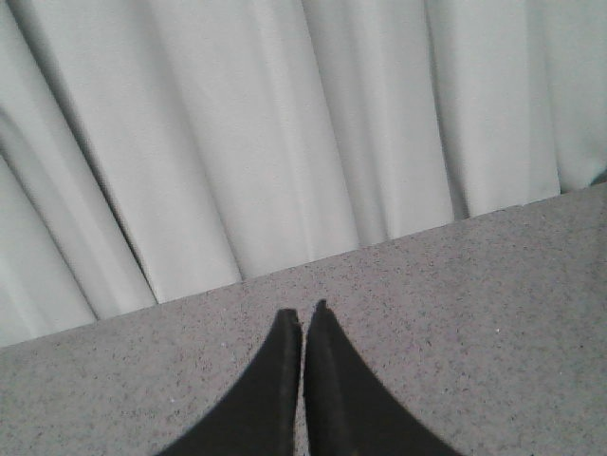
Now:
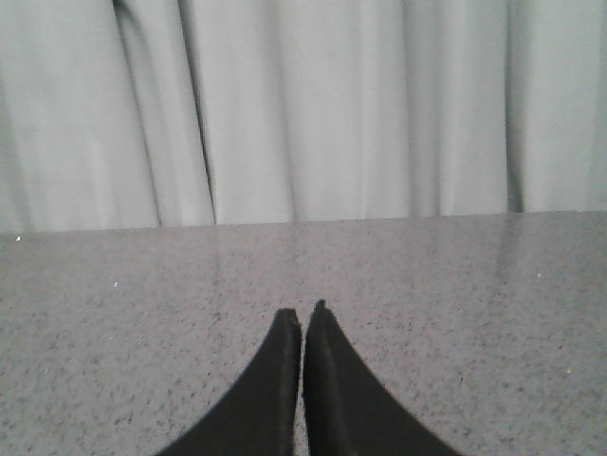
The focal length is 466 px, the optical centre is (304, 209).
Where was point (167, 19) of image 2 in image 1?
[39, 110]
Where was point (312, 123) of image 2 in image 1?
[238, 177]
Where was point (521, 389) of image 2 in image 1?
out of view
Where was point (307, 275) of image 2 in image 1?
hidden
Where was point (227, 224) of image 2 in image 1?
[169, 301]
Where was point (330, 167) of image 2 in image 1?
[267, 217]
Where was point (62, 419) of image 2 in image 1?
out of view
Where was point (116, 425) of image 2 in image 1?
out of view
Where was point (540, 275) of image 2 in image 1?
[498, 328]
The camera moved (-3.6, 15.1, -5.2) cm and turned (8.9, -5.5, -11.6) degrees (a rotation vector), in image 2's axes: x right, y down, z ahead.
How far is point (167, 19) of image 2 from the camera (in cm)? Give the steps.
In image 1: (39, 110)
Lens distortion: small
Corrected for the turn = (39, 110) rotated by (-8.9, 5.5, 11.6) degrees = (117, 143)
Shift in y = 143 - 19 = 124 px
Pixels from centre = 143 - 209 = -66 px
Depth = (focal length × move down - pixels from centre × move ahead) / shift = (466 × 15.1 - (-66) × (-5.2)) / 124 = (7036.6 - 343.2) / 124 = 6693.4 / 124 = 54.0 cm
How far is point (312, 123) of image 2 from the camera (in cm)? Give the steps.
In image 1: (238, 177)
Lens distortion: small
Corrected for the turn = (238, 177) rotated by (-8.9, 5.5, 11.6) degrees = (283, 241)
Shift in y = 241 - 123 = 118 px
Pixels from centre = 241 - 209 = 32 px
Depth = (focal length × move down - pixels from centre × move ahead) / shift = (466 × 15.1 - 32 × (-5.2)) / 118 = (7036.6 - (-166.4)) / 118 = 7203 / 118 = 61.0 cm
